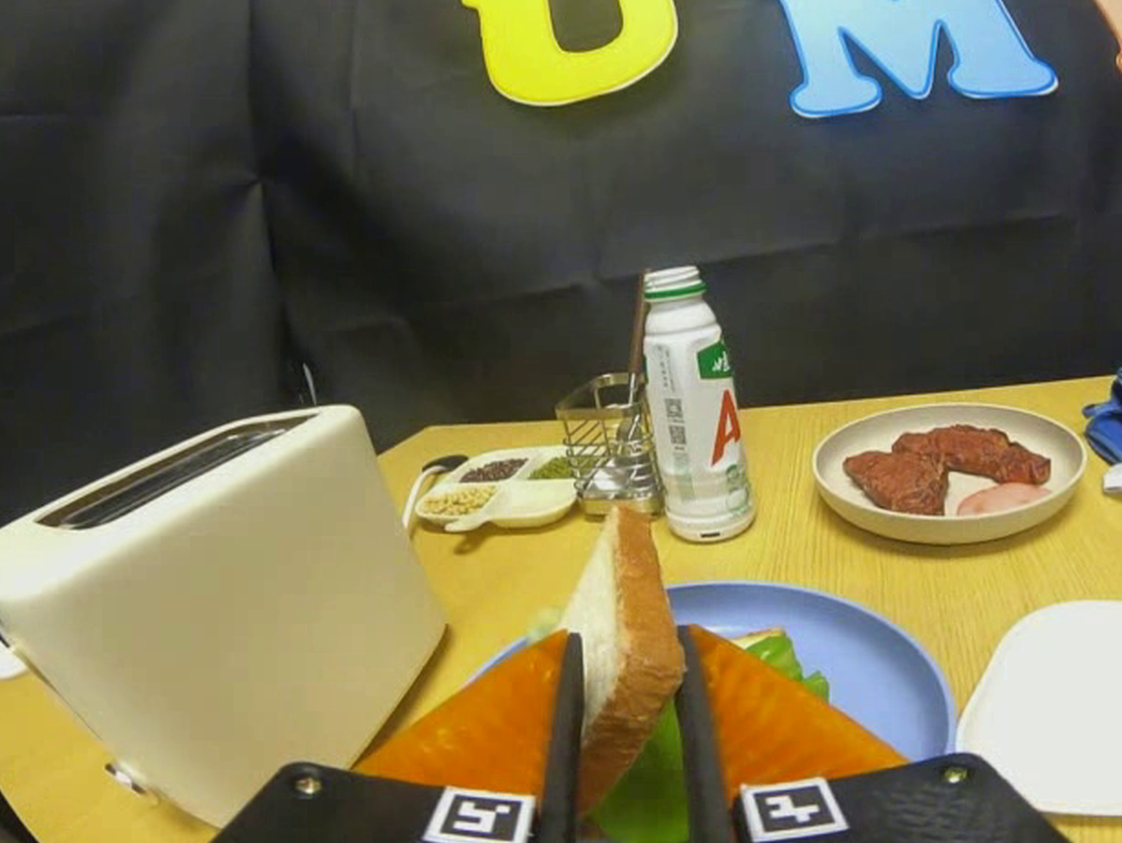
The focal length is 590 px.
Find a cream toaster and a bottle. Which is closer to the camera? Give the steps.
Cream toaster: pixel (205, 591), depth ≈ 15.4 cm
Bottle: pixel (684, 353), depth ≈ 36.1 cm
Depths: 15.4 < 36.1
Answer: cream toaster
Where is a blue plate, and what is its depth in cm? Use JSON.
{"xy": [887, 688], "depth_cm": 19.9}
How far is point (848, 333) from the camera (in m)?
0.664
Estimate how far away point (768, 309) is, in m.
0.686
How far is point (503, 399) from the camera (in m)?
0.838
